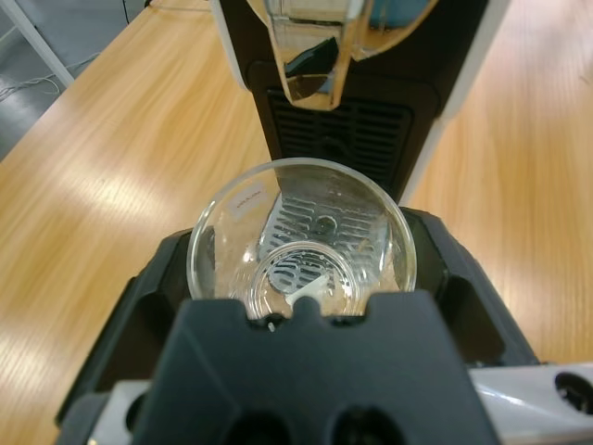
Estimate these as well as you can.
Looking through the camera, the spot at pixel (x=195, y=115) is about 29 centimeters away.
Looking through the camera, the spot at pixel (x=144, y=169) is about 27 centimeters away.
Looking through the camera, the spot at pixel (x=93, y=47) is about 182 centimeters away.
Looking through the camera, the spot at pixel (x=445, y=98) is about 11 centimeters away.
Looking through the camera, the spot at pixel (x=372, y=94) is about 12 centimeters away.
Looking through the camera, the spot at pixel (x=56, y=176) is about 27 centimeters away.
